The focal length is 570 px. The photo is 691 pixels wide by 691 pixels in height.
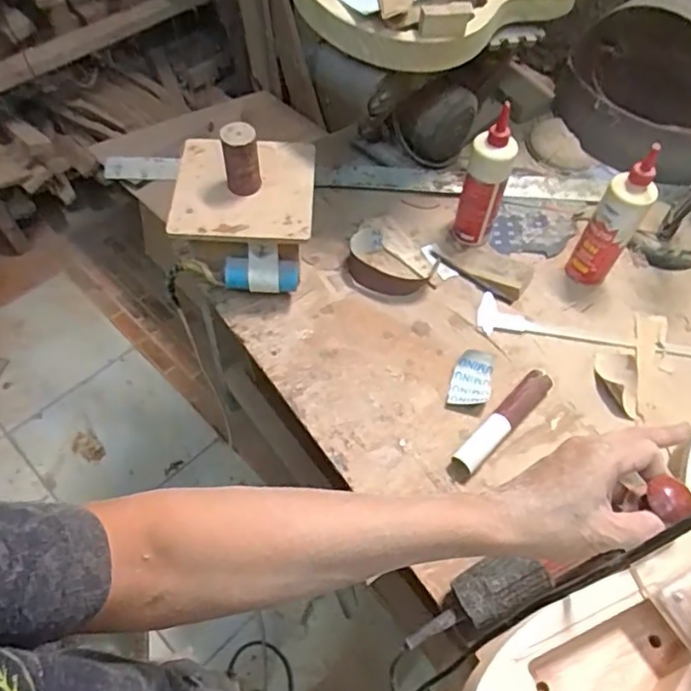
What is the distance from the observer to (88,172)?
5.431ft

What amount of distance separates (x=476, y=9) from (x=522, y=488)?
67.1cm

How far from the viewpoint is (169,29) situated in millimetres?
1811

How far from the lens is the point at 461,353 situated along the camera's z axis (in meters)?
0.866

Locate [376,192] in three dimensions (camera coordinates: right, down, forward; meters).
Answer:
(0.057, -0.279, 1.053)

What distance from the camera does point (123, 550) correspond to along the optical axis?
32.6 cm

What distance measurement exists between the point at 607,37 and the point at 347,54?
63.4cm

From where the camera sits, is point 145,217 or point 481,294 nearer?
point 481,294

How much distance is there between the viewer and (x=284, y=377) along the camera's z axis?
2.719 feet

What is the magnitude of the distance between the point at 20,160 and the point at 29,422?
26.82 inches

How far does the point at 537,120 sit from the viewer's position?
1.156m

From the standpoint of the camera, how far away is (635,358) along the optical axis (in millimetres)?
852

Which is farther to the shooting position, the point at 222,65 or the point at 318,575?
the point at 222,65

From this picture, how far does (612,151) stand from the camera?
1089 millimetres

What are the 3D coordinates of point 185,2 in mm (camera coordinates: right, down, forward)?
(-474, -1016, 1731)

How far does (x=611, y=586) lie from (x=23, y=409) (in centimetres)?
155.6

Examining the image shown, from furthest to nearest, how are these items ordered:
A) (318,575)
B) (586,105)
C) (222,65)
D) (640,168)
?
(222,65), (586,105), (640,168), (318,575)

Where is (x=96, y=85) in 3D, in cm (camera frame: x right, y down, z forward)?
(-70.4, -73.4, 164.3)

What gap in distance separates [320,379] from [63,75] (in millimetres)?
1260

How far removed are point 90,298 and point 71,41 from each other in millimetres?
709

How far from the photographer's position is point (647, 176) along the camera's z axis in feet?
2.575

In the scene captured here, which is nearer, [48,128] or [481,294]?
[481,294]

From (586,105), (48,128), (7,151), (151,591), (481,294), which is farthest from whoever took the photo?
(48,128)
